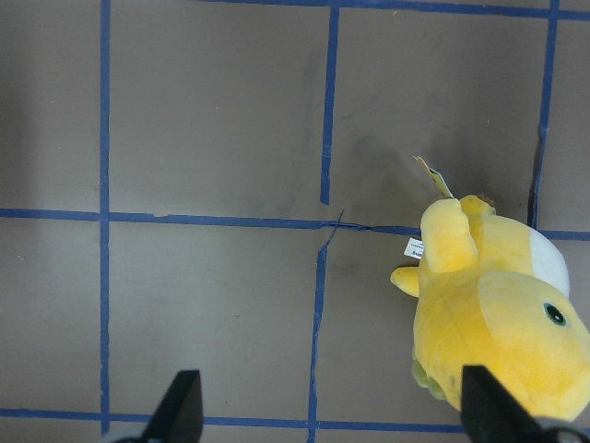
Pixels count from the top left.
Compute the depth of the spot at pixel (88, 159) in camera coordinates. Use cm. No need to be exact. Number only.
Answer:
46
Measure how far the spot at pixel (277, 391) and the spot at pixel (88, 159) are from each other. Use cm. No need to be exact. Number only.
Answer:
33
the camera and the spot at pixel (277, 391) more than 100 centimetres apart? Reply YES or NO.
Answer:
NO.
